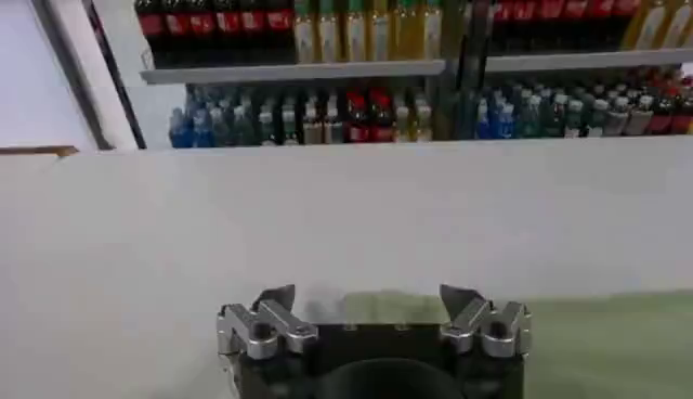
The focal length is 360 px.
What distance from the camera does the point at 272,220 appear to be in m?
0.310

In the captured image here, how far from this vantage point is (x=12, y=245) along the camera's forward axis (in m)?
0.292

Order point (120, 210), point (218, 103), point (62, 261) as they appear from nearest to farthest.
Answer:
point (62, 261) < point (120, 210) < point (218, 103)

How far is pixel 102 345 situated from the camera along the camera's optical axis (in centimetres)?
21.6

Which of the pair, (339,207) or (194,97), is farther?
(194,97)

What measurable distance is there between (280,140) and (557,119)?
90.5cm

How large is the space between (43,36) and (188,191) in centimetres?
177.7

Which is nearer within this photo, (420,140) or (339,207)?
(339,207)

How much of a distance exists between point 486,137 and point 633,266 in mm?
988

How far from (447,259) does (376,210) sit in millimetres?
79

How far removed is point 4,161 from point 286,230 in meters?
0.369

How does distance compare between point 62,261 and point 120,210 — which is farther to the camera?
point 120,210

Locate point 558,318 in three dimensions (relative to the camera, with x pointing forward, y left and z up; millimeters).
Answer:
(220, -131, -71)

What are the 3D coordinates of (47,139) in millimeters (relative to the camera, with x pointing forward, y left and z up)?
(1782, 1510, 326)

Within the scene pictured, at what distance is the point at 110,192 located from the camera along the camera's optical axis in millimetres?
353

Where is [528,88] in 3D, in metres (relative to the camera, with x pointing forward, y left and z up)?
(1.218, -0.622, 0.397)

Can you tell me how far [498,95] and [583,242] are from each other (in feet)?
3.549

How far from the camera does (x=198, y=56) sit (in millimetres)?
1036

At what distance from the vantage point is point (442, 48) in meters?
1.035

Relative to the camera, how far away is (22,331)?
0.741ft

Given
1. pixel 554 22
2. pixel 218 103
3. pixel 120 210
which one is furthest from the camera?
pixel 218 103

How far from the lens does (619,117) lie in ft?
3.702

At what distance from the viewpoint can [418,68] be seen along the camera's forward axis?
103.8 cm
